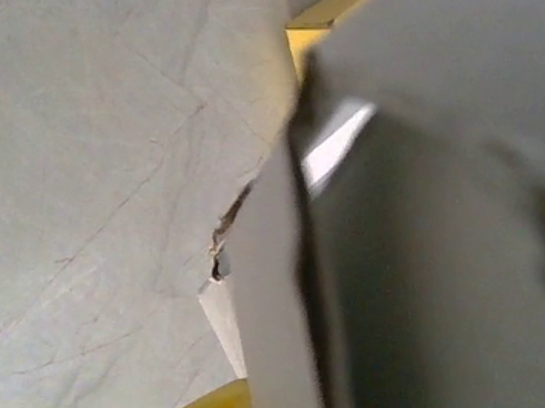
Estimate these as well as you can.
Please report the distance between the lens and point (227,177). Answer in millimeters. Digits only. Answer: 306
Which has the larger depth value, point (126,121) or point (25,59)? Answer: point (126,121)
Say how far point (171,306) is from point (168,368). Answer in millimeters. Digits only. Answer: 30
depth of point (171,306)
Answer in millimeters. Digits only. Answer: 282
